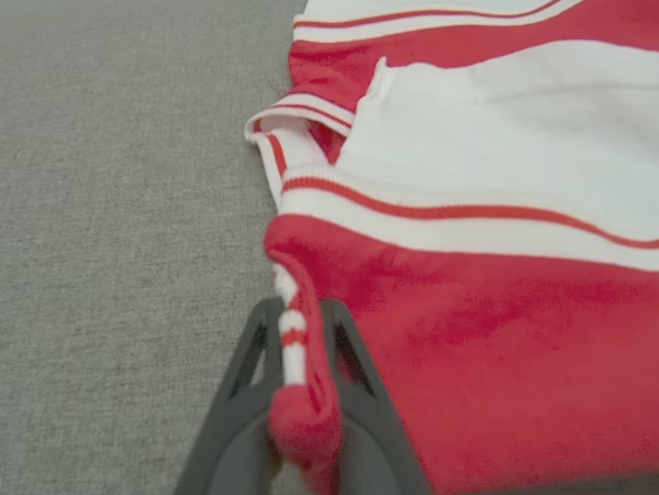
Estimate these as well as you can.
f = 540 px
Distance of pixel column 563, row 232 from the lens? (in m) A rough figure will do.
It's 0.14 m away.
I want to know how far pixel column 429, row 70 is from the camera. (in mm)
It's 210 mm away.
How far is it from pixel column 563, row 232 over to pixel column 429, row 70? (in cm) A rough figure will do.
It comes to 10 cm.
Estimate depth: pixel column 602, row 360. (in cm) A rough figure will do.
It's about 12 cm away.
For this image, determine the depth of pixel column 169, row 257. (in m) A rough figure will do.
That's 0.17 m.
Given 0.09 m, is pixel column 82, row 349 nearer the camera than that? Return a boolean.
False
